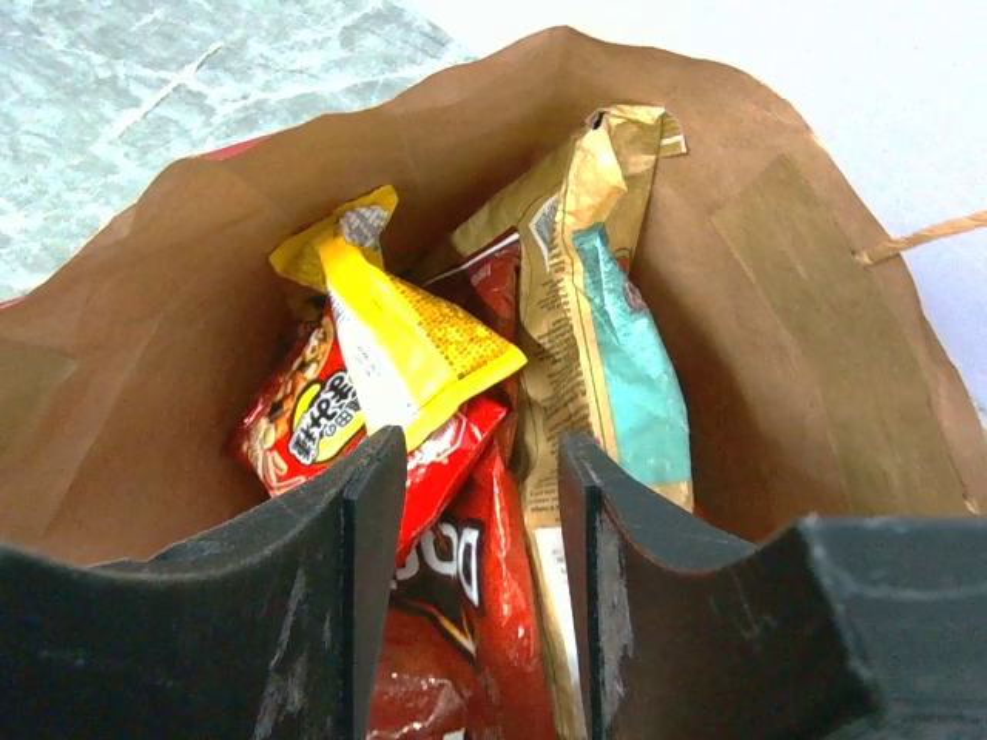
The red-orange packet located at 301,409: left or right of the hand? Left
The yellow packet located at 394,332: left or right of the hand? Left
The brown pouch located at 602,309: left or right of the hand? Right
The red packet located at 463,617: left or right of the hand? Left
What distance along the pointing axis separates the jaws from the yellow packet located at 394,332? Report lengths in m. 0.072 m
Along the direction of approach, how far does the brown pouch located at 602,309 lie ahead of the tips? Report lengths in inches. 2.2 in
